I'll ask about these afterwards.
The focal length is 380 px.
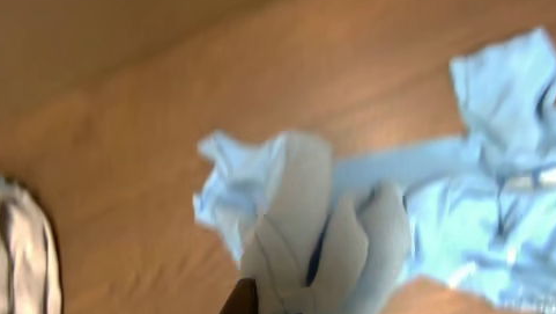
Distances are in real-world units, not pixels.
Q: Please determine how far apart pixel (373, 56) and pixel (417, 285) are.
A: Approximately 9.8 inches.
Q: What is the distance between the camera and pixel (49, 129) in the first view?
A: Approximately 18.6 inches.
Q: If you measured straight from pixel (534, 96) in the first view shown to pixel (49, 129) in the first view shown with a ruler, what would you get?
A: Approximately 22.0 inches.
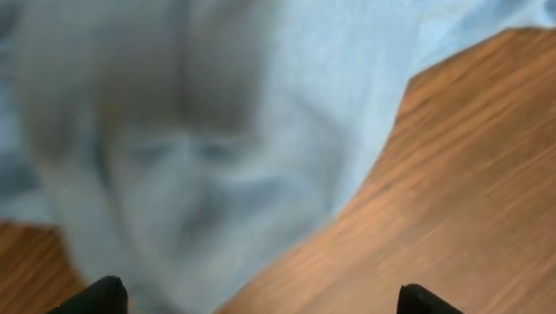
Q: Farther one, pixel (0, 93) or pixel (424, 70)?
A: Pixel (424, 70).
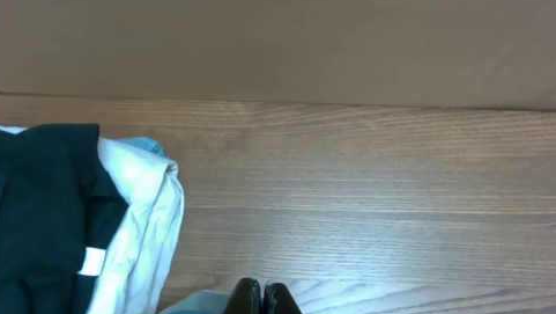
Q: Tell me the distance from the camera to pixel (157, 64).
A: Approximately 18.4 inches.
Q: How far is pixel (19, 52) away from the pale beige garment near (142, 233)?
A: Approximately 10.7 inches.
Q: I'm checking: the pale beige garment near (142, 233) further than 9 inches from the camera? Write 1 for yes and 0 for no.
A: 1
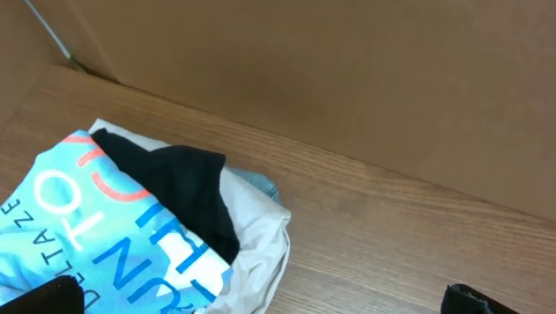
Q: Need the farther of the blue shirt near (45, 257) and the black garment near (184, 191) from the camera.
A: The black garment.
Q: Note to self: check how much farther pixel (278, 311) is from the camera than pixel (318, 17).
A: Approximately 5.2 inches.
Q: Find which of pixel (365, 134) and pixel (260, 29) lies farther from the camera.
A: Pixel (365, 134).
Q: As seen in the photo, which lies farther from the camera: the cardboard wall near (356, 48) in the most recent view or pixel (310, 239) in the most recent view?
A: Pixel (310, 239) in the most recent view.
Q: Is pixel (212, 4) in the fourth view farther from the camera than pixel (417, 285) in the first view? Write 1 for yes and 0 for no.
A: 0
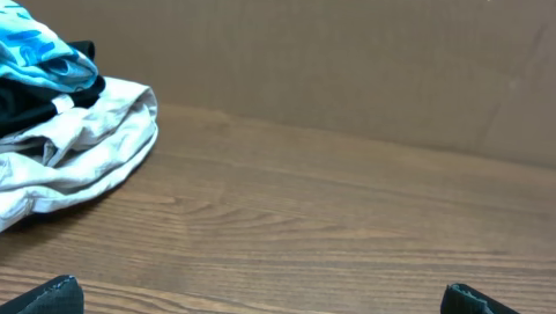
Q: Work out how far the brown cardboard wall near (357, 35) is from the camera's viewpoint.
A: Approximately 21.6 inches.
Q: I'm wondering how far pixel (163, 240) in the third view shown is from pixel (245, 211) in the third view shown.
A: Approximately 4.4 inches.
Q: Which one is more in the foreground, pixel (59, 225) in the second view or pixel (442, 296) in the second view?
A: Pixel (59, 225) in the second view.
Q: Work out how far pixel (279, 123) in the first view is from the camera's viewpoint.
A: Approximately 16.9 inches.
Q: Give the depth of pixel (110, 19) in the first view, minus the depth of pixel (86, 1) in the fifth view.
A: -5.3 inches.
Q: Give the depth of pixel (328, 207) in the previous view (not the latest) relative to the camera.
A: Approximately 19.6 inches.
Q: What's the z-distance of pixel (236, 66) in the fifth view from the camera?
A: Approximately 22.6 inches.
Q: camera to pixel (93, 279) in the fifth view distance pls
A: Approximately 11.3 inches.
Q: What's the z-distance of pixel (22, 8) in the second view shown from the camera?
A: Approximately 6.2 inches.
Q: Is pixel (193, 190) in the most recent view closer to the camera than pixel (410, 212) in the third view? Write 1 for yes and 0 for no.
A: 1
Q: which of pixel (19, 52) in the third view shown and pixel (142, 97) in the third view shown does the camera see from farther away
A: Pixel (142, 97) in the third view shown.
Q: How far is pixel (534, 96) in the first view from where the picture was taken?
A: Approximately 14.9 inches.
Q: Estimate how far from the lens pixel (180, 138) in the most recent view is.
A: Approximately 20.2 inches.
